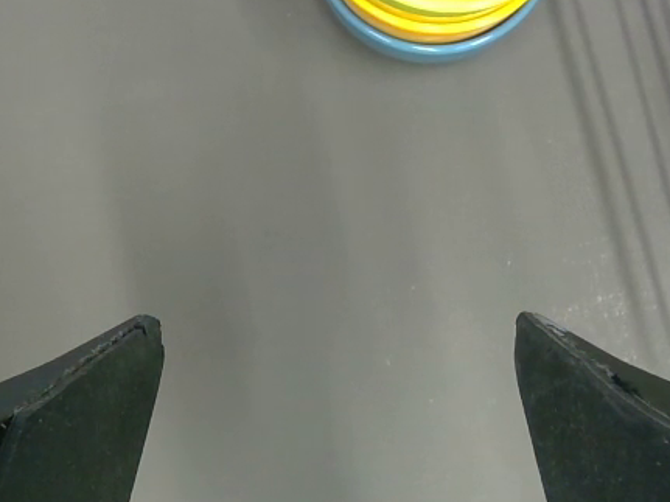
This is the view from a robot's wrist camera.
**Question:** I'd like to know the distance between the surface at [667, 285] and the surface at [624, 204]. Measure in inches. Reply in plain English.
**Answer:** The straight-line distance between the surface at [667, 285] and the surface at [624, 204] is 1.9 inches.

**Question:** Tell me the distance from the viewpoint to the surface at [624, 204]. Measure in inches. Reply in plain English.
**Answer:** Relative to the camera, the surface at [624, 204] sits at a depth of 12.6 inches.

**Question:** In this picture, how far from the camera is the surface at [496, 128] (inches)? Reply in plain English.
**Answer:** As far as I can tell, the surface at [496, 128] is 12.7 inches from the camera.

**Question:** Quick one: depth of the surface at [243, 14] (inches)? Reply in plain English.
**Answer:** Seen from the camera, the surface at [243, 14] lies at a depth of 12.9 inches.

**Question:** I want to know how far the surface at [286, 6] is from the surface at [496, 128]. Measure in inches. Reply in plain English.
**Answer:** The distance of the surface at [286, 6] from the surface at [496, 128] is about 5.2 inches.

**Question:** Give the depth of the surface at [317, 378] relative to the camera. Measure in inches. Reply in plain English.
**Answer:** The distance from the camera to the surface at [317, 378] is 12.3 inches.

